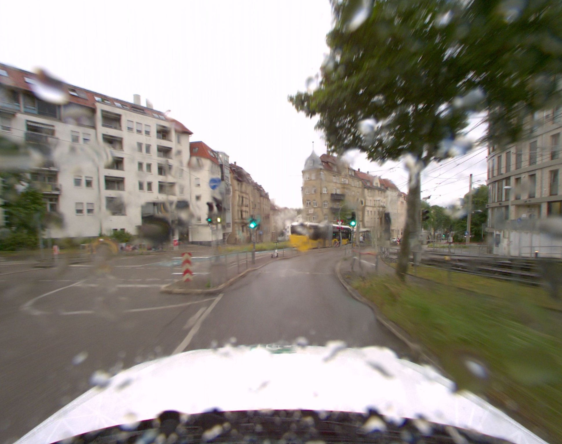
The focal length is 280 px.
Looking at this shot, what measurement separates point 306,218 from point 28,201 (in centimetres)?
5313

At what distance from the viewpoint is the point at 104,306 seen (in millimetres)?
5792

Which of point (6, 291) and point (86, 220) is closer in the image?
point (6, 291)

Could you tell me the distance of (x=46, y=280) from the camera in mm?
10225

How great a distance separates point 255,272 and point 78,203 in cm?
3381

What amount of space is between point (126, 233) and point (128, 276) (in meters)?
29.7

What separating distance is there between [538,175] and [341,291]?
28291 mm

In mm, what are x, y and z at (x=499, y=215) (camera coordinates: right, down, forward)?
(24089, -635, 32389)

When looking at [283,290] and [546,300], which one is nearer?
[546,300]

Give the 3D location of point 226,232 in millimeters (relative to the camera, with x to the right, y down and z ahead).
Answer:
(-11212, 2158, 56401)

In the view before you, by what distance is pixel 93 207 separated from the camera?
119 ft

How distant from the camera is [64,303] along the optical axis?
239 inches

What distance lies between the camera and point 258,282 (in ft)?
30.5

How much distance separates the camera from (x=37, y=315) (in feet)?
16.1

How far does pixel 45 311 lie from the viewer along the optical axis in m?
5.35

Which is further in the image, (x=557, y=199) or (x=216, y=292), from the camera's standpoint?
(x=557, y=199)

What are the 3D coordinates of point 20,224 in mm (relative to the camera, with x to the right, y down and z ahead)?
(-20885, 169, 21536)

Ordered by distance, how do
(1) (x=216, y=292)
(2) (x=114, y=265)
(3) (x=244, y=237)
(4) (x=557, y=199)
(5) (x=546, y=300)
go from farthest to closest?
(3) (x=244, y=237), (4) (x=557, y=199), (2) (x=114, y=265), (1) (x=216, y=292), (5) (x=546, y=300)

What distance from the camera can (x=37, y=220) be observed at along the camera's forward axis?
68.0 ft

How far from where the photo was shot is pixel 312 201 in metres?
68.3

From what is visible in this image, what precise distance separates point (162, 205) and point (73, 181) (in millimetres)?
11873

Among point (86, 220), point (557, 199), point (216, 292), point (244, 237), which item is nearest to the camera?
point (216, 292)

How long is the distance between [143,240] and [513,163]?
150 ft
